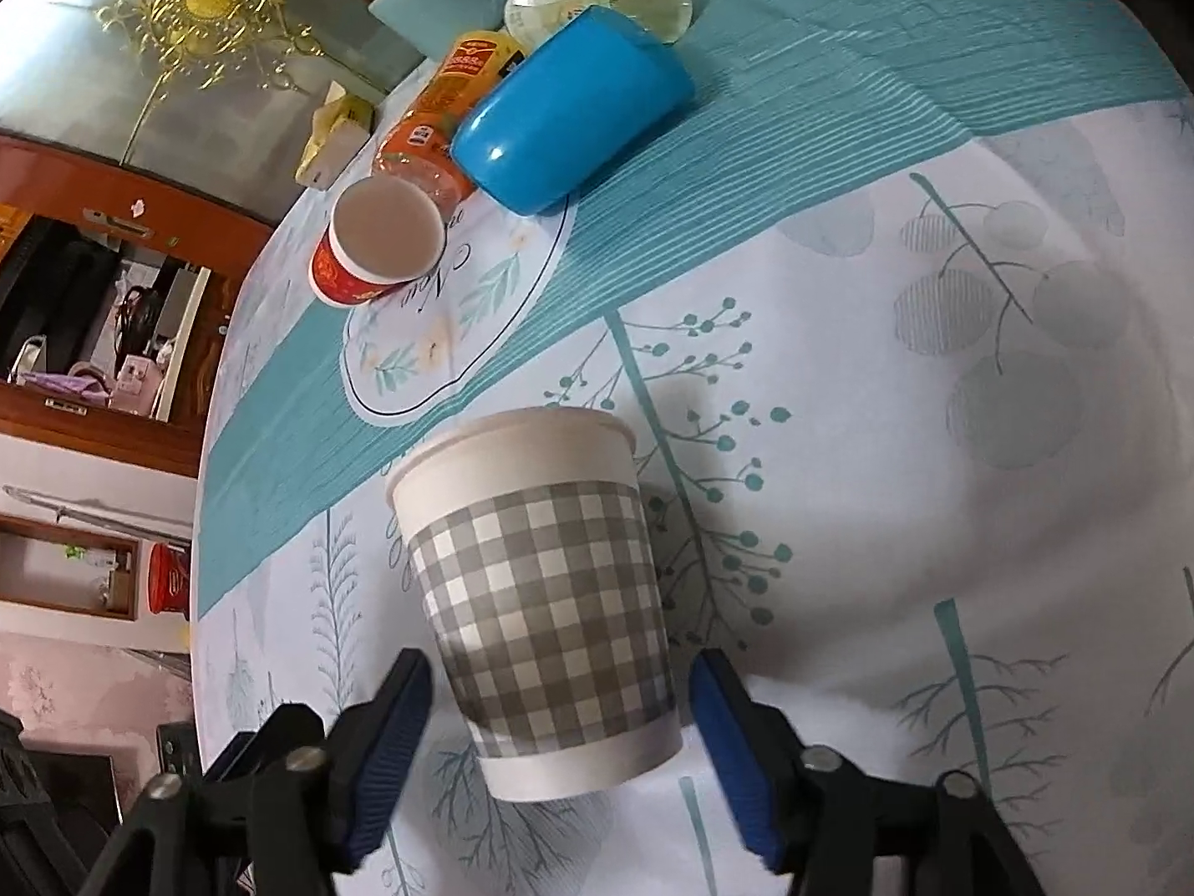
- The grey-checked paper cup near [519, 511]: how wide? (Unit: centimetres)
- About 5.4 centimeters
- Which one is less deep in the scene, the grey-checked paper cup near [519, 511] or the blue cup near [519, 150]?
- The grey-checked paper cup
